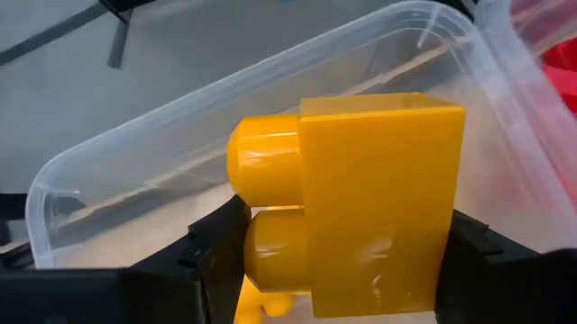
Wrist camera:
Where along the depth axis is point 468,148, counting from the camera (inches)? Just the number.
10.4
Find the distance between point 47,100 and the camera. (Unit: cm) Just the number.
133.5
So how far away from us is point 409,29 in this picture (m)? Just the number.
0.146
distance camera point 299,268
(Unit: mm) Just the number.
85
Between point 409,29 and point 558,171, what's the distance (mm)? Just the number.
91
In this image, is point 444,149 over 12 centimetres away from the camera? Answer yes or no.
No.
